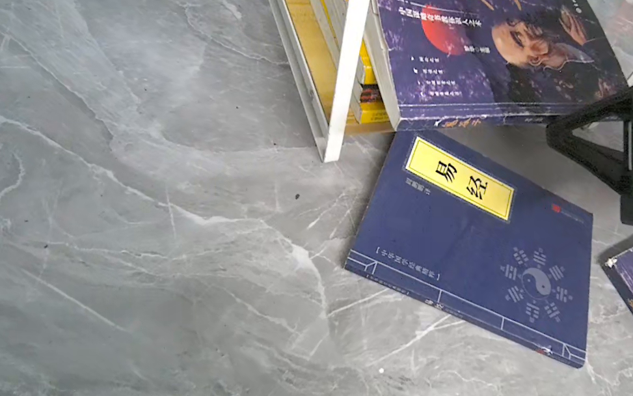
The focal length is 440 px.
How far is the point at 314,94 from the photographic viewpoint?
0.340 meters

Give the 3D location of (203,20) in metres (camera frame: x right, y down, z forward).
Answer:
(-0.089, -0.139, 0.414)

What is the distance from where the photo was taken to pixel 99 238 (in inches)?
11.72

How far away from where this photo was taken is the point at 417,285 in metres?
0.291

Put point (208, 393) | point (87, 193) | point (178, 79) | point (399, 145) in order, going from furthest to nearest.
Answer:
point (178, 79)
point (399, 145)
point (87, 193)
point (208, 393)

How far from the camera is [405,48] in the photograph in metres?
0.283

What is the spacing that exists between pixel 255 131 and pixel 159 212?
3.61 inches

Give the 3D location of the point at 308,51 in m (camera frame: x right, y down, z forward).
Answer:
(-0.002, -0.105, 0.359)

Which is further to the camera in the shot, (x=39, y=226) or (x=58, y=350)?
(x=39, y=226)

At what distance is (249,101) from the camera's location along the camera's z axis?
37.3 cm

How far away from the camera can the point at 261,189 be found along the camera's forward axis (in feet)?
1.084

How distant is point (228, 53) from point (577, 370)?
36.4 centimetres

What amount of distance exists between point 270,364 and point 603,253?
29.2 cm

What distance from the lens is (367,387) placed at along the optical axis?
26.2 cm

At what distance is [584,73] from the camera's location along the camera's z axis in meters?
0.320

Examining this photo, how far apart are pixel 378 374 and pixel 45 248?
208mm

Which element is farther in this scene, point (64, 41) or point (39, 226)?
point (64, 41)
